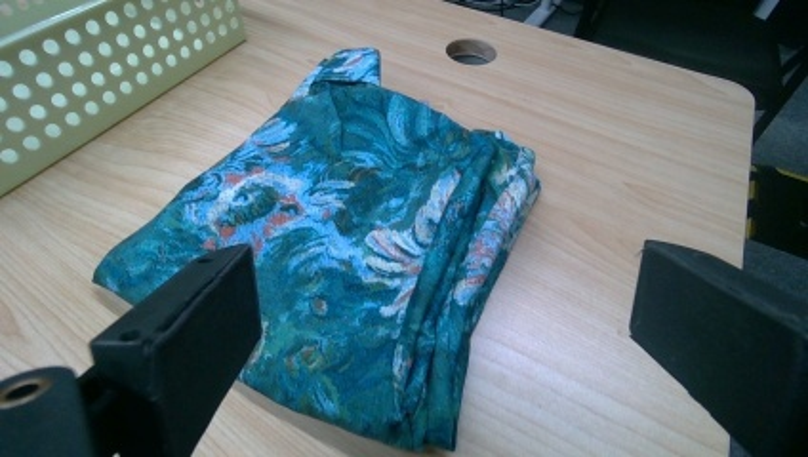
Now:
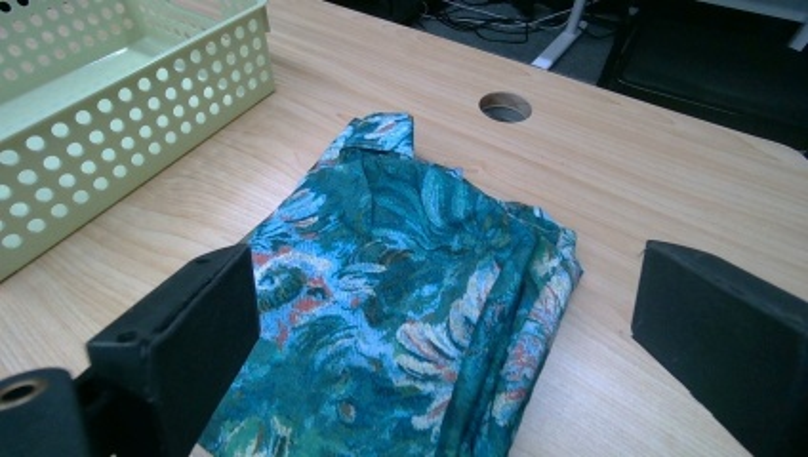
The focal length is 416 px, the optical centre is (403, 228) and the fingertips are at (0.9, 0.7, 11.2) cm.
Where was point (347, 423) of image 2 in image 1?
[320, 315]
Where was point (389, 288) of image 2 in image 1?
[358, 201]
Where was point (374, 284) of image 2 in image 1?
[344, 198]
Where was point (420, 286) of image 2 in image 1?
[387, 199]
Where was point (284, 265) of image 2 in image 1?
[258, 184]
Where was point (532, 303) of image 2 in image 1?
[491, 206]
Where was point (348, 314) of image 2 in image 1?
[319, 226]
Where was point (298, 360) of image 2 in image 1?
[272, 267]
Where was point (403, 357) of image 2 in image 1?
[371, 258]
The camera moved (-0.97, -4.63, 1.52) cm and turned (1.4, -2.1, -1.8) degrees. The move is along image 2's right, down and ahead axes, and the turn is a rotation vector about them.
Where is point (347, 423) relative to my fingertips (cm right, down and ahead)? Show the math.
In image 1: (320, 315)
Lens distortion: small
With the camera's turn undone = (320, 315) rotated by (-1.4, 2.1, 1.8) degrees = (333, 323)
Shift in y = 323 − 423 = -100 px
Pixels from centre = 323 − 228 = 95 px
Depth = (focal length × move down − pixels from centre × move ahead) ÷ shift = (416 × (-4.63) − 95 × 1.52) ÷ (-100) = (-1926.08 − 144.4) ÷ (-100) = -2070.48 ÷ (-100) = 20.7 cm
Right of the camera = (x − centre x) × depth ÷ focal length = (347 − 403) × 20.7 ÷ 416 = -2.8 cm
Down from the camera = (y − centre y) × depth ÷ focal length = (423 − 228) × 20.7 ÷ 416 = 9.7 cm
Offset = (right, down, depth) − fingertips = (-2.8, 9.7, 20.7) − (0.9, 0.7, 11.2) = (-3.7, 9.0, 9.5) cm
Would closing now pinch that exact spot? no
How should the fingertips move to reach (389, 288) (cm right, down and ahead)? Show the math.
In image 1: (358, 201)
Lens distortion: small
With the camera's turn undone = (358, 201) rotated by (-1.4, 2.1, 1.8) degrees = (374, 210)
Shift in y = 210 − 288 = -78 px
Pixels from centre = 210 − 228 = -18 px
Depth = (focal length × move down − pixels from centre × move ahead) ÷ shift = (416 × (-4.63) − (-18) × 1.52) ÷ (-78) = (-1926.08 − (-27.36)) ÷ (-78) = -1898.72 ÷ (-78) = 24.3 cm
Right of the camera = (x − centre x) × depth ÷ focal length = (389 − 403) × 24.3 ÷ 416 = -0.8 cm
Down from the camera = (y − centre y) × depth ÷ focal length = (288 − 228) × 24.3 ÷ 416 = 3.5 cm
Offset = (right, down, depth) − fingertips = (-0.8, 3.5, 24.3) − (0.9, 0.7, 11.2) = (-1.7, 2.8, 13.1) cm
Would closing now pinch that exact spot? no
